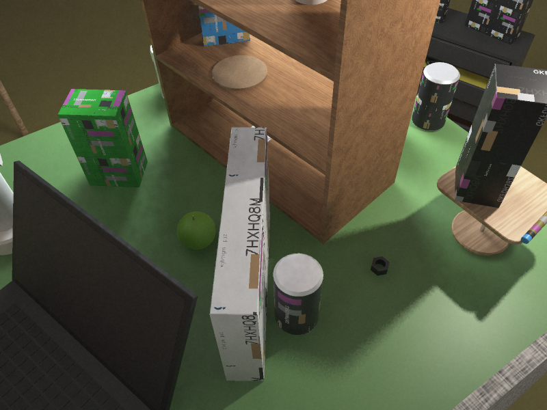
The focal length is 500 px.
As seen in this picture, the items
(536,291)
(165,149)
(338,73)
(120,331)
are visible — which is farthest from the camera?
(165,149)

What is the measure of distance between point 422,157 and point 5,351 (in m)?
0.771

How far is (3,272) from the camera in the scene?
2.633 feet

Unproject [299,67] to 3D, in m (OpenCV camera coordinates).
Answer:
(0.044, -0.237, 0.856)

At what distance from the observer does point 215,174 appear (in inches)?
36.67

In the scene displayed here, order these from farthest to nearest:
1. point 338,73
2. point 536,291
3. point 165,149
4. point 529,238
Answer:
point 165,149
point 536,291
point 529,238
point 338,73

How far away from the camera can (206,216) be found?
804mm

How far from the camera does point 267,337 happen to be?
72.2 centimetres

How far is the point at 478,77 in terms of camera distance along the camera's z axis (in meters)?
2.007

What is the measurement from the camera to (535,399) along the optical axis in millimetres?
1481

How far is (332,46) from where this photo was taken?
0.613m

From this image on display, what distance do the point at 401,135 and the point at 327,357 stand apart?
0.367 metres

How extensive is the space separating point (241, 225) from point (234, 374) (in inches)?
8.34

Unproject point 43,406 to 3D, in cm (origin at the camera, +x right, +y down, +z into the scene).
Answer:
(-30.3, 26.6, 65.3)

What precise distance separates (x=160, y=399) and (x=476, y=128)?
55.1cm

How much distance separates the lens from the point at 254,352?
0.607 meters

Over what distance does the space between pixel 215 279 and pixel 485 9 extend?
67.85 inches

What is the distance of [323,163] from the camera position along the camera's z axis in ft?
2.324

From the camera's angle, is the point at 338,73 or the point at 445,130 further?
the point at 445,130

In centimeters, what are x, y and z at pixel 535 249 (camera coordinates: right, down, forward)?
(42.8, 7.3, 81.0)

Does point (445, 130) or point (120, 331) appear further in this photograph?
point (445, 130)

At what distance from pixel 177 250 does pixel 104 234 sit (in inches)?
8.98

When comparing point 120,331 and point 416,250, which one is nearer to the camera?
point 120,331
